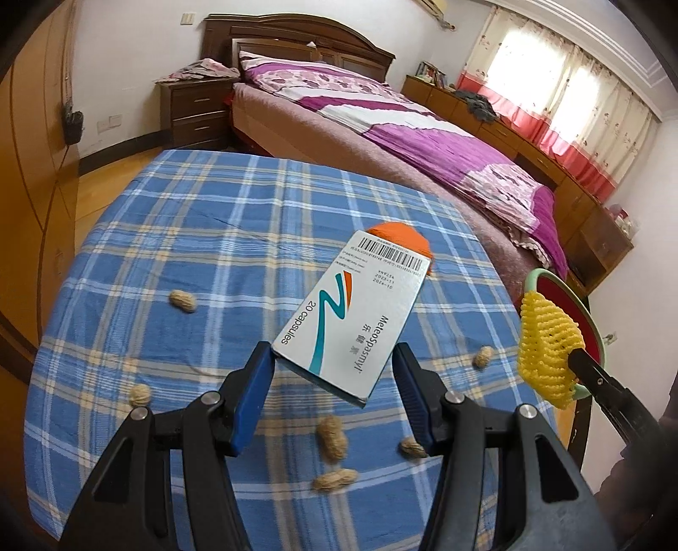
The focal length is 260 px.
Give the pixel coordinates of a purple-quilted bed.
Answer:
(406, 126)

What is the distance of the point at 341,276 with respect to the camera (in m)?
0.133

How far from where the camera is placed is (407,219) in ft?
1.247

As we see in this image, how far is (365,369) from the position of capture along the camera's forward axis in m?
0.104

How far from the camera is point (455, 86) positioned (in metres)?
2.415

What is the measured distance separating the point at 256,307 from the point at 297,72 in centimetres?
182.0

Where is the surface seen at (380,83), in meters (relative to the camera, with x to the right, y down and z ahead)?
(0.458, -2.016, 2.087)

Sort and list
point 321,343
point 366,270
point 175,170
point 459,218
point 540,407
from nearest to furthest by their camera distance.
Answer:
point 321,343 < point 366,270 < point 540,407 < point 175,170 < point 459,218

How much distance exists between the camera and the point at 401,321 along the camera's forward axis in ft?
0.387

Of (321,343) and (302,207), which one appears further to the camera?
(302,207)

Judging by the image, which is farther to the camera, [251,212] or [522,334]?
[251,212]

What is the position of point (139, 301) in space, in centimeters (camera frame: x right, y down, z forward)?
(-17.2, 1.9, 18.0)

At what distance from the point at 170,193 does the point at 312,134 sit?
0.870m

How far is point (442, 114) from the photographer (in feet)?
8.260

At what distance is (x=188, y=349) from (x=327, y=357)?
13.0cm

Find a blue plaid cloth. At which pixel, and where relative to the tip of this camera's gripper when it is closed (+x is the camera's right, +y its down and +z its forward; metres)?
(211, 237), offset (-0.130, -0.080, 0.119)

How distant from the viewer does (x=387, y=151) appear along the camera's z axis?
86.5 cm

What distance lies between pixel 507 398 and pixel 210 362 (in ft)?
0.962

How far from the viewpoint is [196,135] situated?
1256mm
